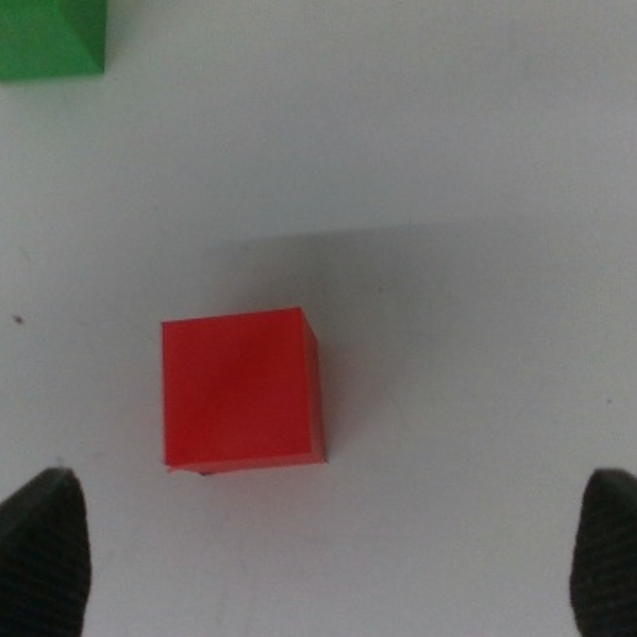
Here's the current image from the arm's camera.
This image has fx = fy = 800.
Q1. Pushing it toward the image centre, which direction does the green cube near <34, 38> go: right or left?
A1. right

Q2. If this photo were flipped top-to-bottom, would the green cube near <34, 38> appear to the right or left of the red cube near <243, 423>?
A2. left

